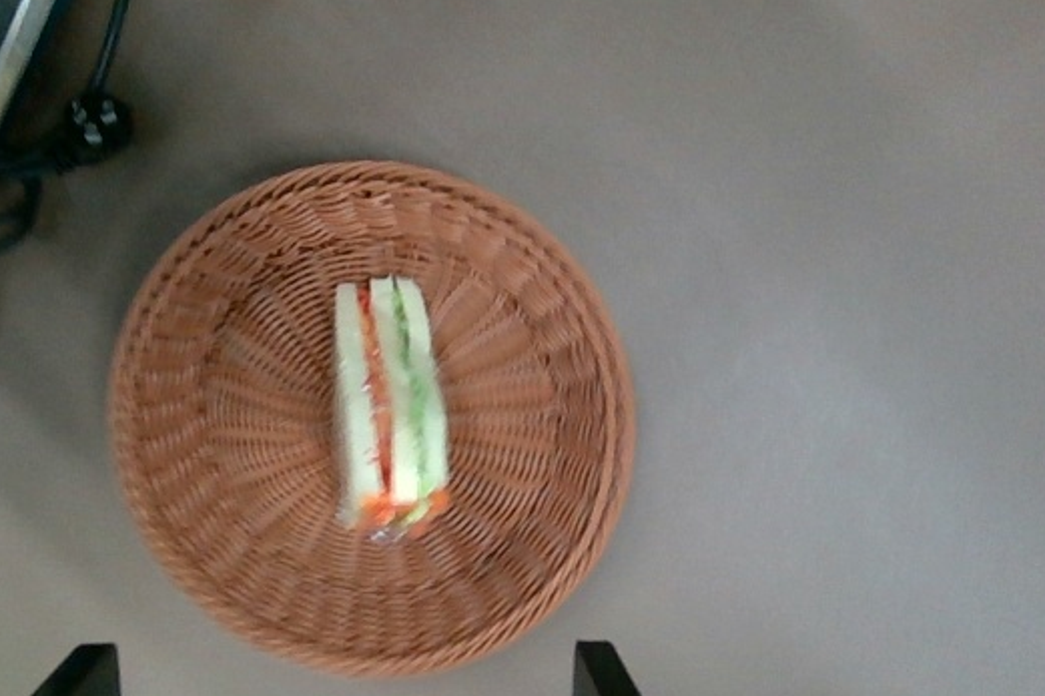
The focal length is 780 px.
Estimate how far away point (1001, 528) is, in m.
0.468
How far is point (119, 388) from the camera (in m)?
0.433
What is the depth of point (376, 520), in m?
0.382
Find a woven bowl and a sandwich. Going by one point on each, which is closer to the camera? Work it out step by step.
Woven bowl: at (203, 506), depth ~ 47.3 cm
Sandwich: at (388, 404), depth ~ 38.7 cm
Comparison: 38.7 < 47.3
Answer: sandwich
